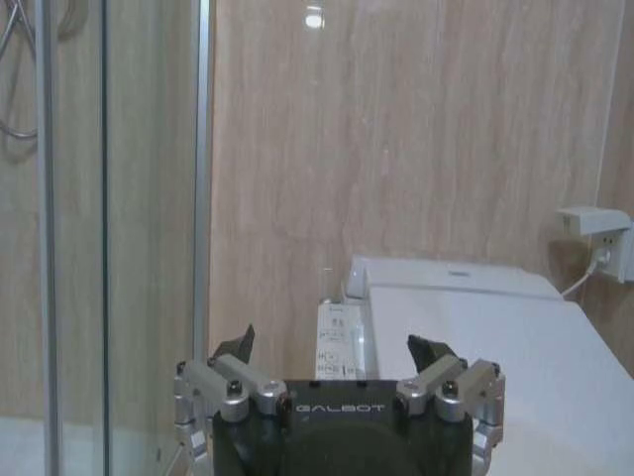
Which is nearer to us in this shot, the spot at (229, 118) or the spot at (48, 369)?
spot at (48, 369)
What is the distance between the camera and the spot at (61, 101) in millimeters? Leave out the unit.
403
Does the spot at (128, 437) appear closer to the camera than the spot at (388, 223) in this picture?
Yes
